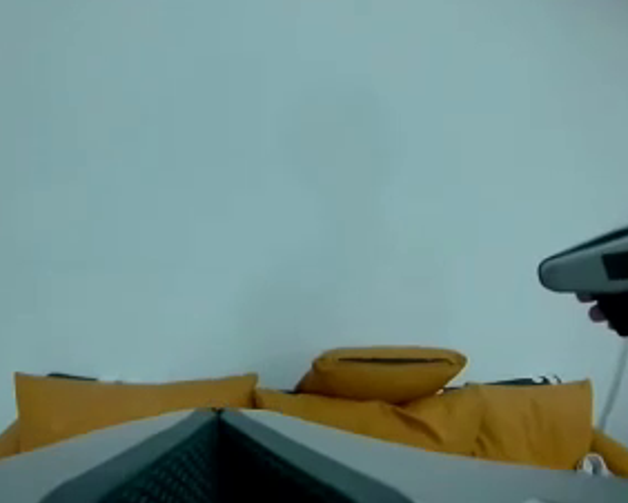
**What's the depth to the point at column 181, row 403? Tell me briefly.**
0.617m from the camera.

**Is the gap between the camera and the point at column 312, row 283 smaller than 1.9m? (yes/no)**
yes

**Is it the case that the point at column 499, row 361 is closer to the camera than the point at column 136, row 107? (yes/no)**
no

